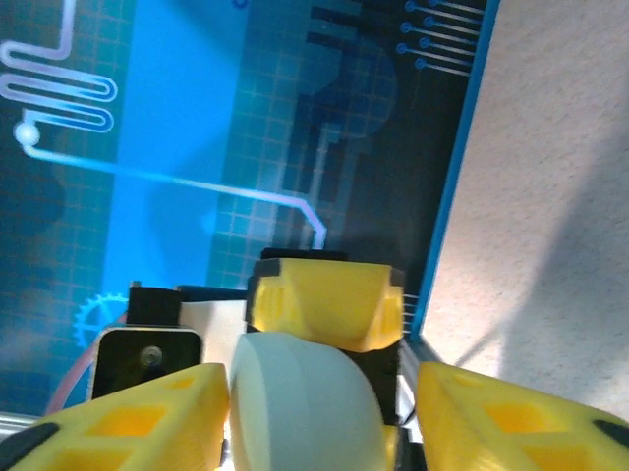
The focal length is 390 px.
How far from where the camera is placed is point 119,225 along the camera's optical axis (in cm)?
70.5

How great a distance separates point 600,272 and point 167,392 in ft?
1.221

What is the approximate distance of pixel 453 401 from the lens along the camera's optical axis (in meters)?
0.070

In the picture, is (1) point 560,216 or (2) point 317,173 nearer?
(1) point 560,216

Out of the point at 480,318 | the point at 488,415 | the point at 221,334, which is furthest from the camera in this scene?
the point at 480,318

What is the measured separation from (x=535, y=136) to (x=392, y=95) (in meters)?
0.305

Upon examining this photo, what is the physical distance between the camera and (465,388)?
0.246 feet

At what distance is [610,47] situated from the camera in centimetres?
36.3

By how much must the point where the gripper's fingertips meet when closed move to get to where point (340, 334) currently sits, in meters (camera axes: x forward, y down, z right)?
(0.005, -0.011, 0.005)

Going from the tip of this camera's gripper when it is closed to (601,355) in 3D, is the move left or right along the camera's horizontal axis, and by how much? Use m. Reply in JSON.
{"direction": "right", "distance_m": 0.232}

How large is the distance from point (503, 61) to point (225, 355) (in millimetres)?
597

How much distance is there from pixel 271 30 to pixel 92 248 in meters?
0.512

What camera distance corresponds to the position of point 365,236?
731mm

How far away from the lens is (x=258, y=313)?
0.137 meters

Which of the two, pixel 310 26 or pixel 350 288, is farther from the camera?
pixel 310 26

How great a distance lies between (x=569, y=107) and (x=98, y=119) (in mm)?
713

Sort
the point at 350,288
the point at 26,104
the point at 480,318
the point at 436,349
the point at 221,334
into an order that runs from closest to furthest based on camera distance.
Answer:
1. the point at 350,288
2. the point at 221,334
3. the point at 480,318
4. the point at 436,349
5. the point at 26,104

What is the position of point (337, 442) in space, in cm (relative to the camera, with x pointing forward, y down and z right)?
(6.7, 3.6, 0.4)

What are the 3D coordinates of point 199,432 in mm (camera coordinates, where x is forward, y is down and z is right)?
(72, 37, -22)

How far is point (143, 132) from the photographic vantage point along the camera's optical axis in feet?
2.245

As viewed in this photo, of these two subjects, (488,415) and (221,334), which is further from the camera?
(221,334)

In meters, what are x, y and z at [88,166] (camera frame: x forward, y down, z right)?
(0.687, -0.132, -0.409)

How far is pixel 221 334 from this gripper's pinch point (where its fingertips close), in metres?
0.101

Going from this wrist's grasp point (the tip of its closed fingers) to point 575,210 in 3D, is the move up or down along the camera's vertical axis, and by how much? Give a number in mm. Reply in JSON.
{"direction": "up", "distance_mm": 63}

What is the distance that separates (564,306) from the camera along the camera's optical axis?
14.17 inches

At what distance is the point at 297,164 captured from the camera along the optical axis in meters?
0.706

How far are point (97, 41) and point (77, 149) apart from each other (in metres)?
0.190
